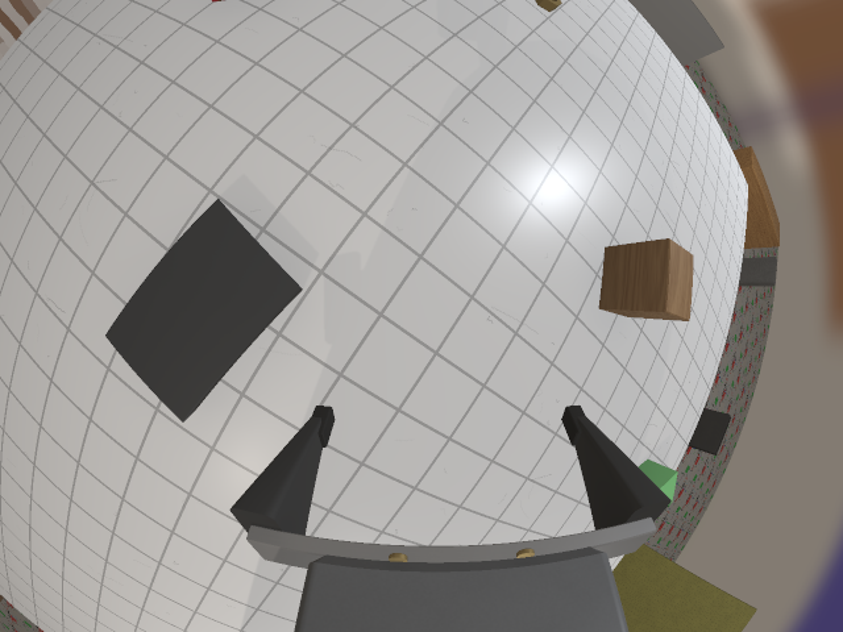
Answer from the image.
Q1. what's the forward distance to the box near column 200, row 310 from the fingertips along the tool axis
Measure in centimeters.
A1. about 2.0 centimeters

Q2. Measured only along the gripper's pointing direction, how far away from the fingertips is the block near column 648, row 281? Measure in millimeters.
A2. about 94 millimeters

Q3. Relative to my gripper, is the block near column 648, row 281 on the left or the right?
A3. right

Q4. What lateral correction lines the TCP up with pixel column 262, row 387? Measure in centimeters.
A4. left 10.3 centimeters

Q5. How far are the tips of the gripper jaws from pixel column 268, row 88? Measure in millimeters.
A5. about 216 millimeters

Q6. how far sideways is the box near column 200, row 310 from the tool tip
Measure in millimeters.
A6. left 119 millimeters

